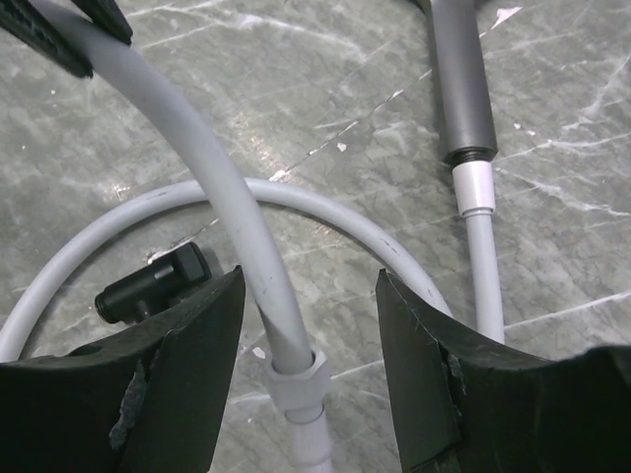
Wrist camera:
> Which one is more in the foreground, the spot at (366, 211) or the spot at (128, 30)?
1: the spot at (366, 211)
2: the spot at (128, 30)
2
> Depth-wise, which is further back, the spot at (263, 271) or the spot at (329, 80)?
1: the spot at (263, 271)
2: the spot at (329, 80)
2
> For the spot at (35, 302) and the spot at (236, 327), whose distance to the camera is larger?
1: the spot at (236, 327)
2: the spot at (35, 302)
2
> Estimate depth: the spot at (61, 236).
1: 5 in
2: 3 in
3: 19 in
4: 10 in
4
